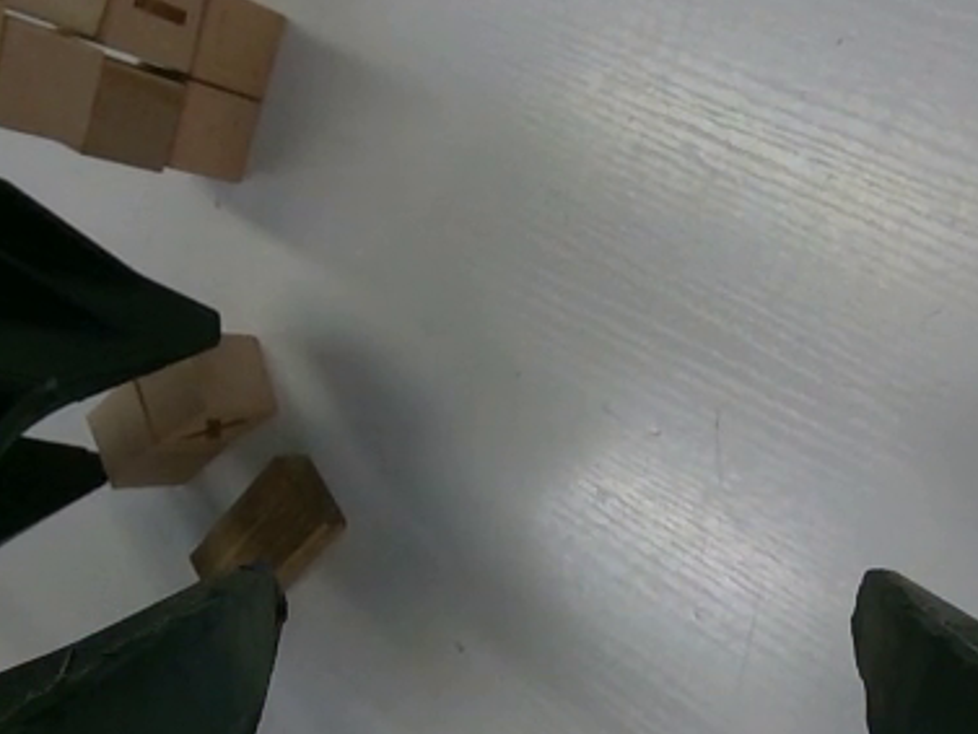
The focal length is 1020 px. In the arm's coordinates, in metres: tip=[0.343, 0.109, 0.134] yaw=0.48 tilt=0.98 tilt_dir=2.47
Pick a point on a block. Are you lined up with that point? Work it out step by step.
Block: at (286, 520)
Spot straight below the gripper: (836, 529)
Error right in the image ≈ -0.179 m
Error up in the image ≈ -0.005 m
Image right, in the arm's axes = (cos(yaw), sin(yaw)) = (cos(0.48), sin(0.48)) = (0.887, 0.462)
Image up, in the arm's axes = (-sin(yaw), cos(yaw)) = (-0.462, 0.887)
Move = error right × image right + error up × image up = -0.179 × (0.887, 0.462) + (-0.005) × (-0.462, 0.887) = (-0.156, -0.087) m
Target = tip + move = (0.343, 0.109) + (-0.156, -0.087) = (0.187, 0.022) m
Distance to move = √((-0.156)² + (-0.087)²) = 0.179 m
Lined up (within 0.02 m)? 0.179 ≥ 0.02, so no
